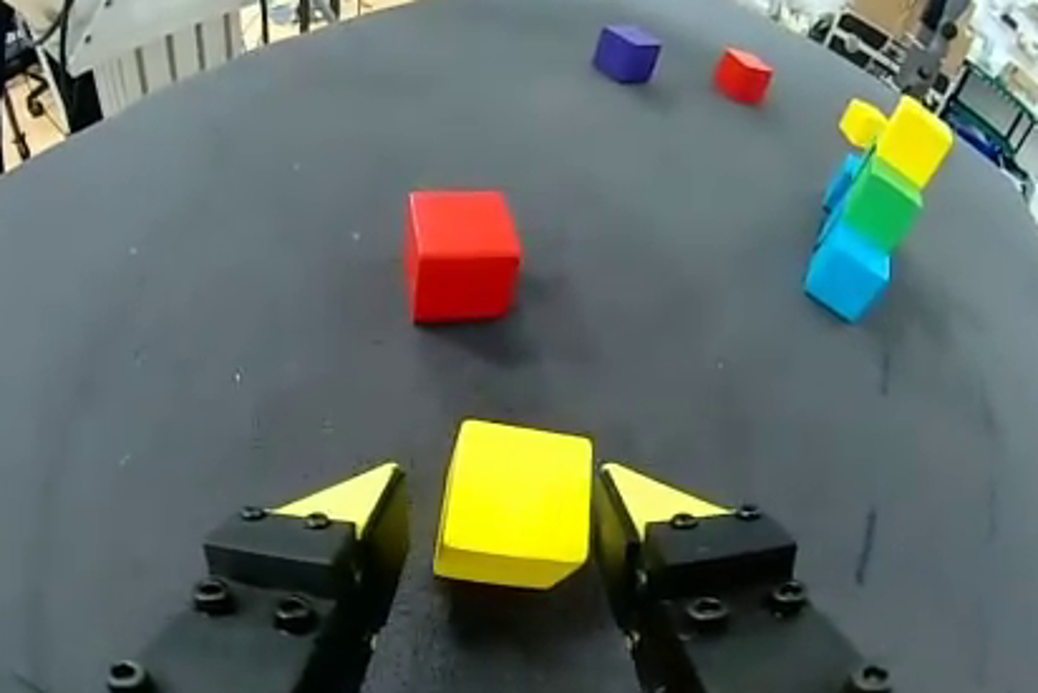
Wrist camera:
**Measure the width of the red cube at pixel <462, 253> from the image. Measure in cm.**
3.3 centimeters

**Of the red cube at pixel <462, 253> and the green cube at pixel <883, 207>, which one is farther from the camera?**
the green cube

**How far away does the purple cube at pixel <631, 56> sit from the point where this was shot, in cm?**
31.6 centimeters

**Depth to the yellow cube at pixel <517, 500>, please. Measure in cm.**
9.8 centimeters

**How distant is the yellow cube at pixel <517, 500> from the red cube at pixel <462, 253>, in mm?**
75 millimeters

